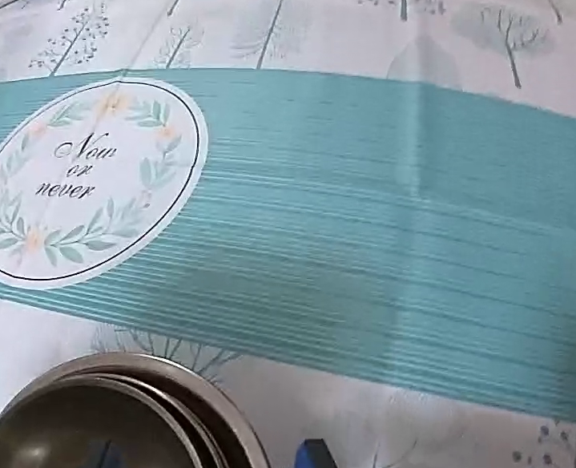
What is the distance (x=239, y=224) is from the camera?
0.298 meters

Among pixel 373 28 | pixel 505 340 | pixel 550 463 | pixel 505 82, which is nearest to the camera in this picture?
pixel 550 463

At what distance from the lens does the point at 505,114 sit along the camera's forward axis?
33.2 cm

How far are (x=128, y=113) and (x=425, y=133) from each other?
225mm

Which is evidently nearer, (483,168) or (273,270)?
(273,270)

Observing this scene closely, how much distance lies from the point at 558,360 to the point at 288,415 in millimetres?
153

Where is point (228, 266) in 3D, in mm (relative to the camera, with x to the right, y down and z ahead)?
(-34, 19, 283)

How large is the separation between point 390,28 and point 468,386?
0.993ft

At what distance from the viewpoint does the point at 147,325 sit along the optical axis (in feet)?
0.877

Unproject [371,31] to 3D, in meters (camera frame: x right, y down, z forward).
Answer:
(0.076, -0.176, 0.395)

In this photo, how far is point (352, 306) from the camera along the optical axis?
0.263 metres

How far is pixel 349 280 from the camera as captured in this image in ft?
0.890

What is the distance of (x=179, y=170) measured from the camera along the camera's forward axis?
0.328m

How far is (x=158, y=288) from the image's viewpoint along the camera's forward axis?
280mm

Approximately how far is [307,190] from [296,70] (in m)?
0.122

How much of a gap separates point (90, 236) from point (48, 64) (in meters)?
0.244

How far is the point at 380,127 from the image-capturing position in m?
0.332

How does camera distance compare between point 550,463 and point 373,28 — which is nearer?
point 550,463

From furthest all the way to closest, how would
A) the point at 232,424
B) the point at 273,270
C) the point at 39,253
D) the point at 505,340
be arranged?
the point at 39,253 > the point at 273,270 > the point at 505,340 > the point at 232,424

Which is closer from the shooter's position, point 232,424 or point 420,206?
point 232,424

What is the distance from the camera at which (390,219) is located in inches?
11.45

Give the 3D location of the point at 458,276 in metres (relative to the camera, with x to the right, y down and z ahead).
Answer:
(0.097, 0.021, 0.267)

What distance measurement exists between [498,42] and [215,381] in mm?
360
